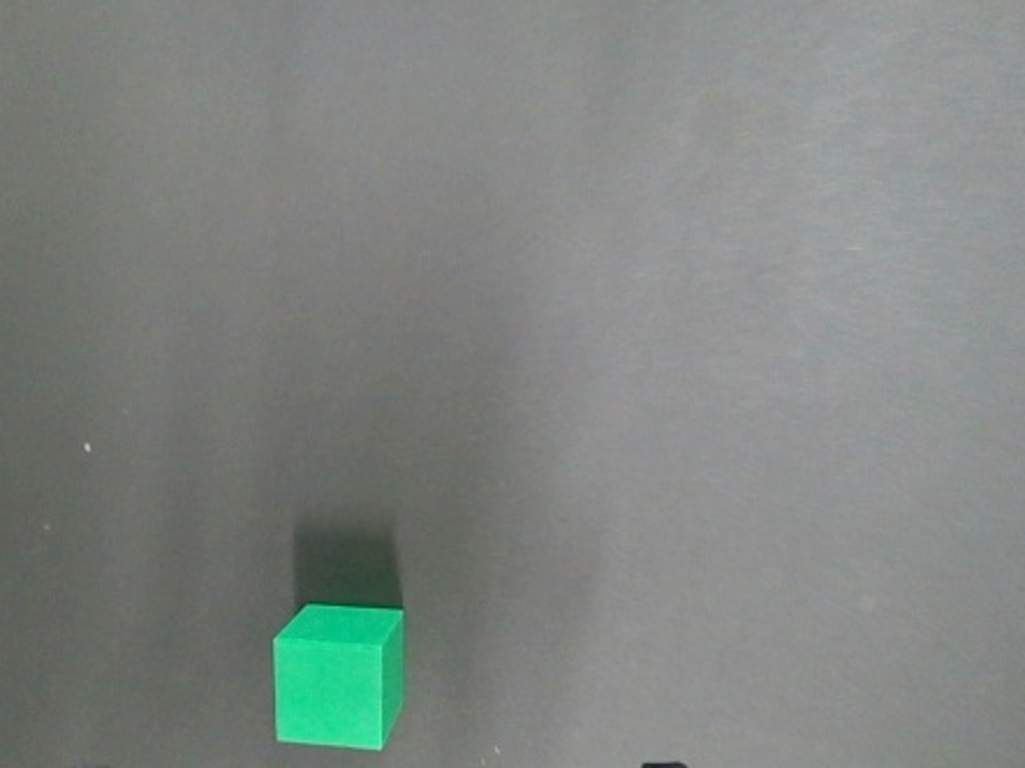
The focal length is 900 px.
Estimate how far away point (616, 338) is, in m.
0.277
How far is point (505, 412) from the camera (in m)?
0.287
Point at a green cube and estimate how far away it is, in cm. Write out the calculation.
Location: (341, 655)
Endpoints: (338, 607), (338, 746)
Apparent size = 746 − 607 = 139 px
Real size ≈ 4.5 cm
Distance = focal length × real size ÷ apparent size = 900 × 4.5 ÷ 139 = 29.1 cm
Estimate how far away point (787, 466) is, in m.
0.276
